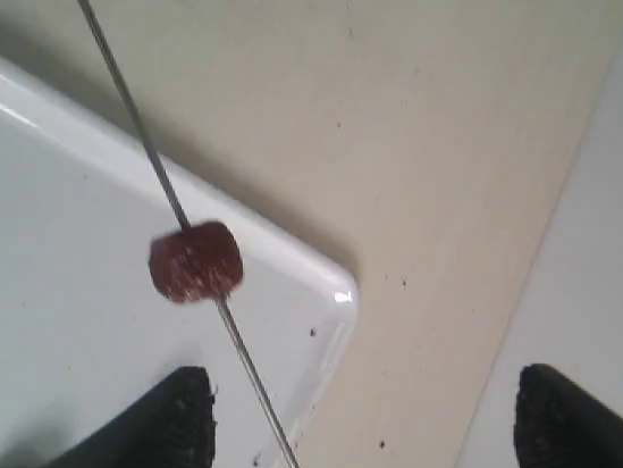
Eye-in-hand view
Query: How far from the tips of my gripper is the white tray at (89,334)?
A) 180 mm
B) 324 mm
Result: A)
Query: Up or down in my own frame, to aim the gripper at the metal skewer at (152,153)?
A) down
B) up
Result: B)
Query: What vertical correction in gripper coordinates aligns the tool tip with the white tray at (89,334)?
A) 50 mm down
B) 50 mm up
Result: A)
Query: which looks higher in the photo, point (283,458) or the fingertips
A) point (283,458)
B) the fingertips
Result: B)
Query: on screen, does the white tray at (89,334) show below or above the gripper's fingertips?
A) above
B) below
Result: A)
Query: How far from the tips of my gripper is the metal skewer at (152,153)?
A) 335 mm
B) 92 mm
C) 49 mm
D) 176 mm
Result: D)
